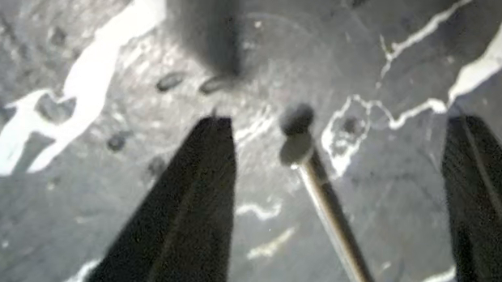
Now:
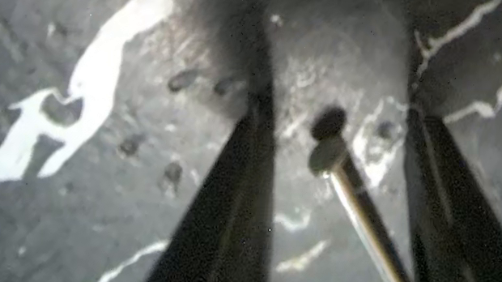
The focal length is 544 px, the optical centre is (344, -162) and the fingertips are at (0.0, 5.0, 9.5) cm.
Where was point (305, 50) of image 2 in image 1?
[283, 53]
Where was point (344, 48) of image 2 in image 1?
[318, 51]
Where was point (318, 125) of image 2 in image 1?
[290, 121]
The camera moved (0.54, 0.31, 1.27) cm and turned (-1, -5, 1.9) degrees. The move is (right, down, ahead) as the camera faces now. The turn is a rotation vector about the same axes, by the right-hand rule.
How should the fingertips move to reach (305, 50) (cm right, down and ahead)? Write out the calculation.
Same point in image 1: (283, 53)
Lens distortion: small
With the camera's turn undone = (283, 53) rotated by (1, 5, -1.9) degrees = (338, 42)
Disparity in x = 338 - 305 = 33 px
Pixels from centre = 338 - 344 = -6 px
Depth = (focal length * move right - pixels from centre * move ahead) / disparity = (544 * 0.54 - (-6) * 1.27) / 33 = (293.76 - (-7.62)) / 33 = 301.38 / 33 = 9.1 cm
Right of the camera ~ -0.7 cm
Down from the camera ~ 3.3 cm
Offset = (right, down, depth) - fingertips = (-0.7, 3.3, 9.1) - (0.0, 5.0, 9.5) = (-0.7, -1.7, -0.4) cm
If I closed now, would that point be between the fingertips? maybe
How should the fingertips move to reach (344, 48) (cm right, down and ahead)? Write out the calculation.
Same point in image 1: (318, 51)
Lens distortion: small
With the camera's turn undone = (318, 51) rotated by (1, 5, -1.9) degrees = (372, 40)
Disparity in x = 372 - 344 = 28 px
Pixels from centre = 372 - 344 = 28 px
Depth = (focal length * move right - pixels from centre * move ahead) / disparity = (544 * 0.54 - 28 * 1.27) / 28 = (293.76 - 35.56) / 28 = 258.2 / 28 = 9.2 cm
Right of the camera ~ 0.0 cm
Down from the camera ~ 3.3 cm
Offset = (right, down, depth) - fingertips = (0.0, 3.3, 9.2) - (0.0, 5.0, 9.5) = (0.0, -1.7, -0.3) cm
If I closed now, would that point be between the fingertips? maybe
